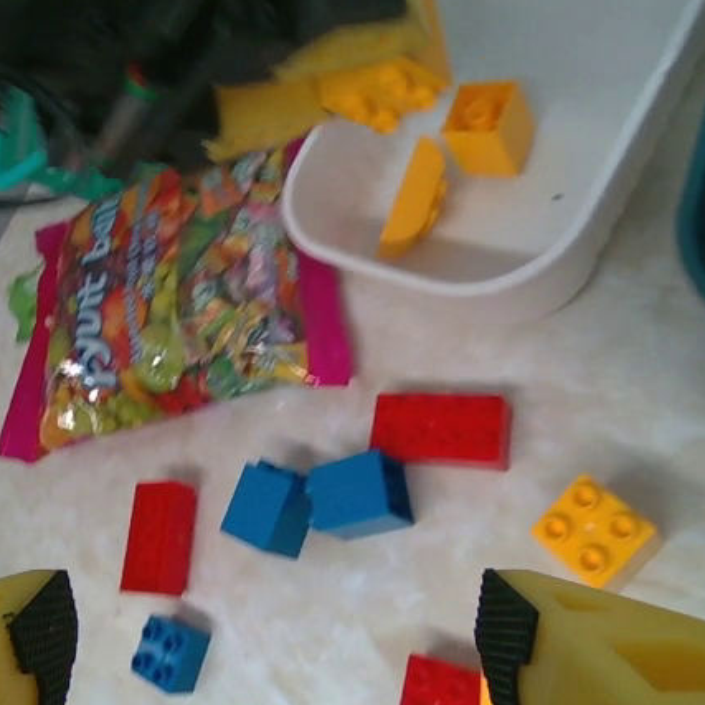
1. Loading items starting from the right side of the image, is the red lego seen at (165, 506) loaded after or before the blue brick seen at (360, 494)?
After
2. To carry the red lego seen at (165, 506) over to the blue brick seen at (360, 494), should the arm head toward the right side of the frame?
Yes
